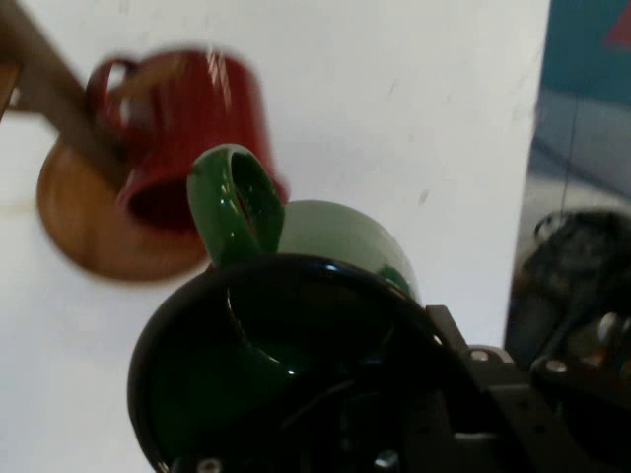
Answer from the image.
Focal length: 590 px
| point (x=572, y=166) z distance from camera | 1120 millimeters |
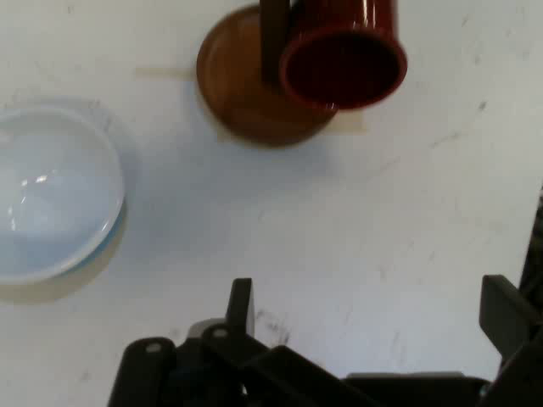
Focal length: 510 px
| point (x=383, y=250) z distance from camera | 447 millimeters |
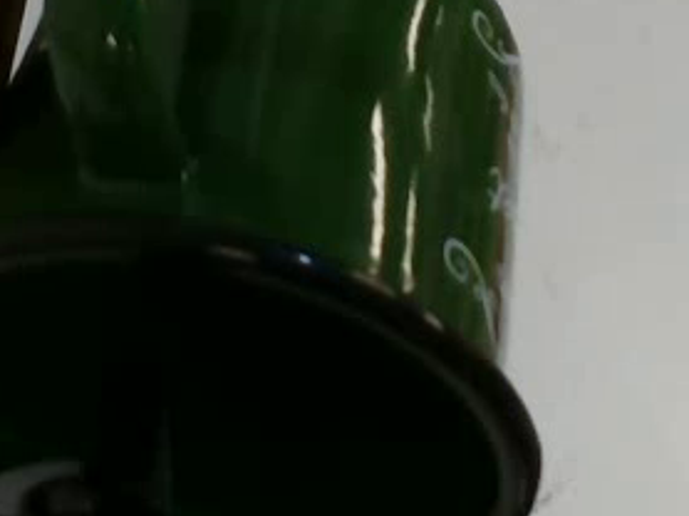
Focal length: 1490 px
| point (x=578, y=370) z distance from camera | 498 millimeters |
